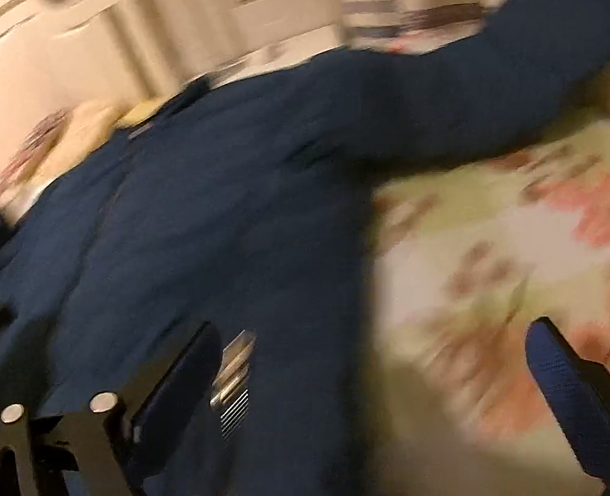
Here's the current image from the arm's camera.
In this photo, does the surface at (514, 165) lie less than 6.6 in from the point the shot was taken from?
A) No
B) Yes
A
Estimate the camera's range to the flowered bedspread located at (584, 244).
A) 6.6 in
B) 4.2 in
C) 16.5 in
D) 10.5 in
A
The surface at (588, 236) or the surface at (82, 256), farther from camera?
A) the surface at (82, 256)
B) the surface at (588, 236)
A
